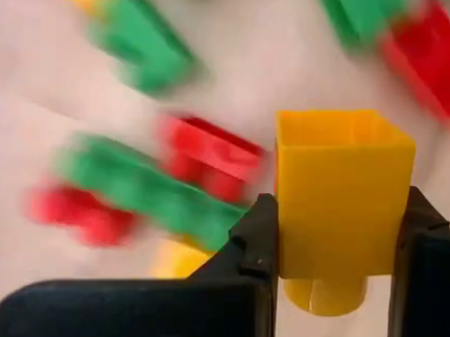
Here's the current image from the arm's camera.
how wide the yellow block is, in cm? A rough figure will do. 3 cm
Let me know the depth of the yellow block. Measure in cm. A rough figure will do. 8 cm
